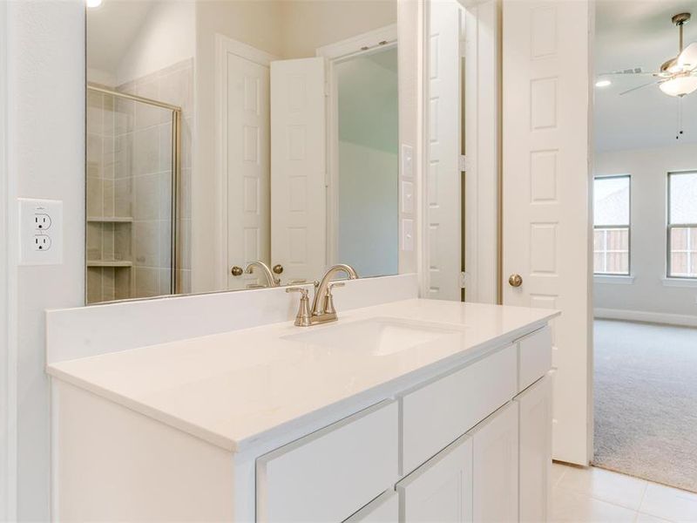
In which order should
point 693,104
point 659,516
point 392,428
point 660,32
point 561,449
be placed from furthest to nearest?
point 693,104 → point 660,32 → point 561,449 → point 659,516 → point 392,428

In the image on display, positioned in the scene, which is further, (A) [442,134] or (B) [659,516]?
(A) [442,134]

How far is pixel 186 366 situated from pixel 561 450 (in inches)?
82.6

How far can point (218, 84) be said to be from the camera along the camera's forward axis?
1.18 m

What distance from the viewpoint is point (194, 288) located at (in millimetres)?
1124

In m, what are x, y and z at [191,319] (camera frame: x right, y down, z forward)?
(-0.37, 0.14, 1.10)

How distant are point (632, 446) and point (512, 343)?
5.69 feet

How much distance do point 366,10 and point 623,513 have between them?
2216 millimetres

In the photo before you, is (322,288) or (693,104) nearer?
(322,288)

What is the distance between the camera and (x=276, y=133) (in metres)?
1.33

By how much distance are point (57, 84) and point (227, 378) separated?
650 mm

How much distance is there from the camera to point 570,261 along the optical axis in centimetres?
223

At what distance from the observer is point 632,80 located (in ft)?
13.1

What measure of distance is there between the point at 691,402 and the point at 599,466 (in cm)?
146

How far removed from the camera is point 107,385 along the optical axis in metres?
0.75

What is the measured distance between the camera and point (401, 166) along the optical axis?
1.89m

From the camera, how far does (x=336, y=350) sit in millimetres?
989

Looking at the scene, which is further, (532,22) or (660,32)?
(660,32)

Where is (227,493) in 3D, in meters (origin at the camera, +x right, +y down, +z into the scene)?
(-0.15, 0.29, 0.57)

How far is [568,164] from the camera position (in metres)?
2.23

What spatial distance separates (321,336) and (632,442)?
2193mm

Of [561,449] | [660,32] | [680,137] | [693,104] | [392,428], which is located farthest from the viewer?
[680,137]

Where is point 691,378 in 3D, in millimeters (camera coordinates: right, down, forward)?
(2775, 949, 3703)
